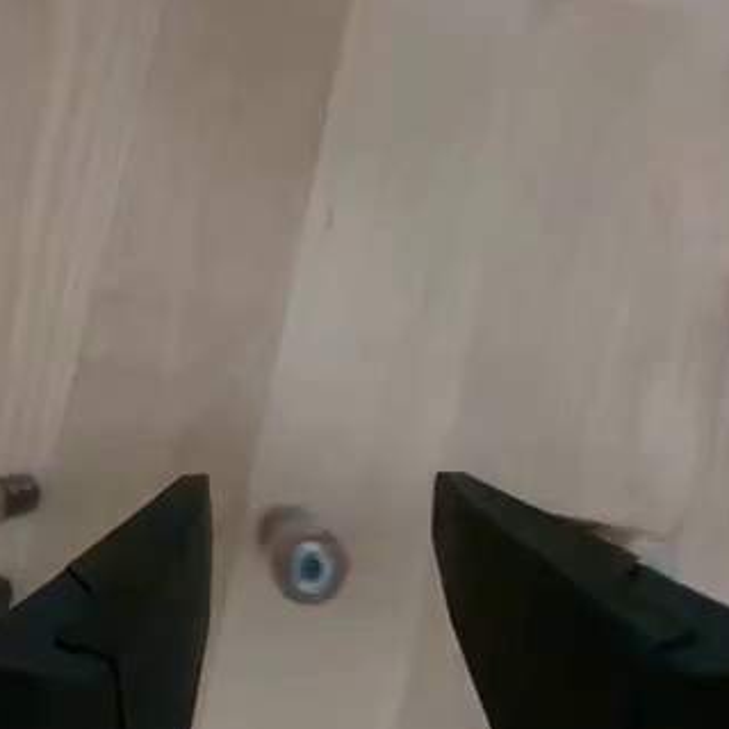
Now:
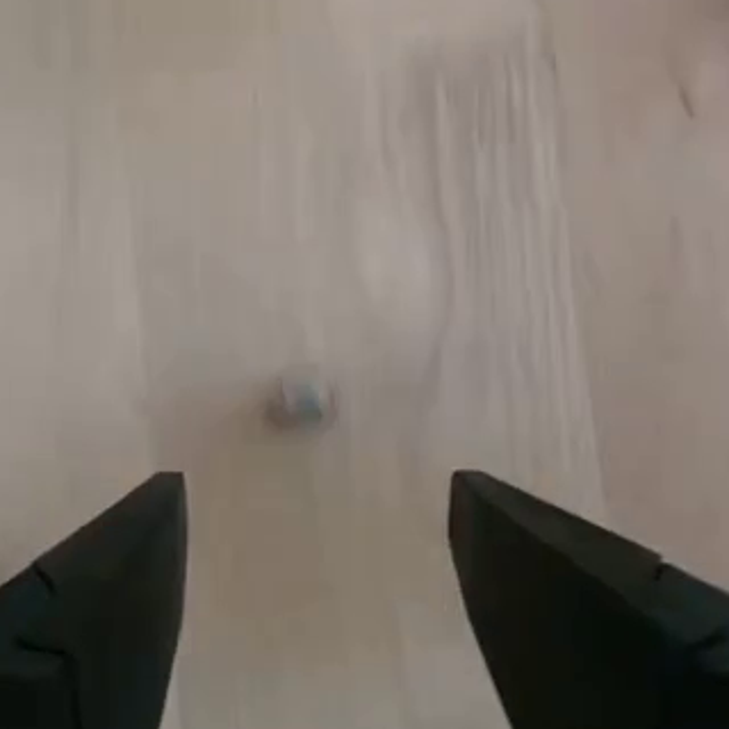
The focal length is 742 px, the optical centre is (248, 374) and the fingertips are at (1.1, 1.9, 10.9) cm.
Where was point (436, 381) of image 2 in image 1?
[676, 545]
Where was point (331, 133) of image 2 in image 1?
[645, 319]
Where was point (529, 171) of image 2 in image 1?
out of view
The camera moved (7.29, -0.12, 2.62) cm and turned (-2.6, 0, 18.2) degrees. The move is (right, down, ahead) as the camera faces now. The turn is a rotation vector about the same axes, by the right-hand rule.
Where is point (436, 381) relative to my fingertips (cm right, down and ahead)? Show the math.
Match in image 1: (676, 545)
Lens distortion: small
Corrected for the turn = (676, 545) rotated by (2.6, 0, -18.2) degrees = (700, 370)
Disparity in x = 700 - 436 = 264 px
Pixels from centre = 700 - 248 = 452 px
Depth = (focal length * move right - pixels from centre * move ahead) / disparity = (742 * 7.29 - 452 * 2.62) / 264 = (5409.18 - 1184.24) / 264 = 4224.94 / 264 = 16.0 cm
Right of the camera = (x - centre x) * depth / focal length = (436 - 248) * 16.0 / 742 = 4.1 cm
Down from the camera = (y - centre y) * depth / focal length = (381 - 374) * 16.0 / 742 = 0.2 cm
Offset = (right, down, depth) - fingertips = (4.1, 0.2, 16.0) - (1.1, 1.9, 10.9) = (3.0, -1.7, 5.1) cm
Between the fingers? no
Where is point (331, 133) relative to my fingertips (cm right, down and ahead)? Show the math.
Match in image 1: (645, 319)
Lens distortion: small
Corrected for the turn = (645, 319) rotated by (2.6, 0, -18.2) degrees = (606, 163)
Disparity in x = 606 - 331 = 275 px
Pixels from centre = 606 - 248 = 358 px
Depth = (focal length * move right - pixels from centre * move ahead) / disparity = (742 * 7.29 - 358 * 2.62) / 275 = (5409.18 - 937.96) / 275 = 4471.22 / 275 = 16.3 cm
Right of the camera = (x - centre x) * depth / focal length = (331 - 248) * 16.3 / 742 = 1.8 cm
Down from the camera = (y - centre y) * depth / focal length = (133 - 374) * 16.3 / 742 = -5.3 cm
Offset = (right, down, depth) - fingertips = (1.8, -5.3, 16.3) - (1.1, 1.9, 10.9) = (0.7, -7.2, 5.4) cm
Between the fingers? no
